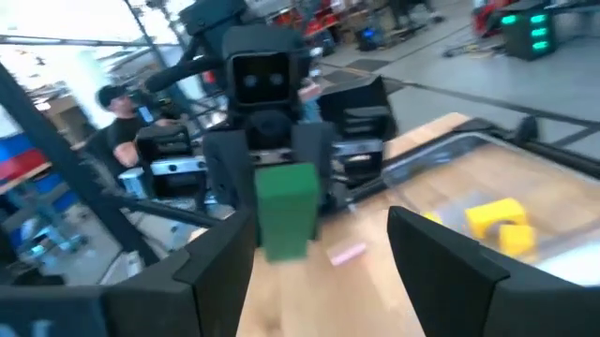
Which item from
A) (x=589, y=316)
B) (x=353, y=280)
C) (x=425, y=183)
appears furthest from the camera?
(x=425, y=183)

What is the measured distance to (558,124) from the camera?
188.0 cm

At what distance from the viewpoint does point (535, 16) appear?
8.920 ft

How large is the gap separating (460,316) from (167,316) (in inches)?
2.46

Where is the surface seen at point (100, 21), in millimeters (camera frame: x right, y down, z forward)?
(-2595, -1902, 3917)

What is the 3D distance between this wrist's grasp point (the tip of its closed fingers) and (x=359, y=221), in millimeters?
458

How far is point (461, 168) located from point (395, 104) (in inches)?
115.02

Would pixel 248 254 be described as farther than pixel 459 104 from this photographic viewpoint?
No

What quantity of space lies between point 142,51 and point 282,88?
4.785 meters

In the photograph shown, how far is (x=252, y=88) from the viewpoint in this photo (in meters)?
0.222

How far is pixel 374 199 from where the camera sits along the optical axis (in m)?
0.585

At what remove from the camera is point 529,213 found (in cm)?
39.6

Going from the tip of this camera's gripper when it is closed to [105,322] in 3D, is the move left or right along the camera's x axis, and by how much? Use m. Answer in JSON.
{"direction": "left", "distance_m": 0.032}

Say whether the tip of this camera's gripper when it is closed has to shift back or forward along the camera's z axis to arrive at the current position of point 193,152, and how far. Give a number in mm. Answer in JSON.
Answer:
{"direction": "forward", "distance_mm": 136}

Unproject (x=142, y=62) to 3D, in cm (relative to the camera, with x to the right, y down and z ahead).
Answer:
(-220.7, -147.7, 422.7)

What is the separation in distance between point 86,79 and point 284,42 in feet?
15.942

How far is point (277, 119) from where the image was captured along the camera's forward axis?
0.752ft

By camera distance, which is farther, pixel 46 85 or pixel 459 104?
pixel 46 85

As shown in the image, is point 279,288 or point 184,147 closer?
point 184,147

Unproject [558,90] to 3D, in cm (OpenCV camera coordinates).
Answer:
(193.7, -57.1, 222.5)

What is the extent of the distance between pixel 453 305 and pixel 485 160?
21.55 inches

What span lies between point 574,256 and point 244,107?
12.42 inches

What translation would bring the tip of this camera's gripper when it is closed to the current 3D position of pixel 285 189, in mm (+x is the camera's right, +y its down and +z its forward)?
(-17, -8, 37)

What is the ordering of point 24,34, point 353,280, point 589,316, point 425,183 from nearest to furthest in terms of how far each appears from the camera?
point 589,316
point 353,280
point 425,183
point 24,34

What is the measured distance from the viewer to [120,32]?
158.91 inches

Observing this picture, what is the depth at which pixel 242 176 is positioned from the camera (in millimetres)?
213

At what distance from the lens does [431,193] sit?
1.720ft
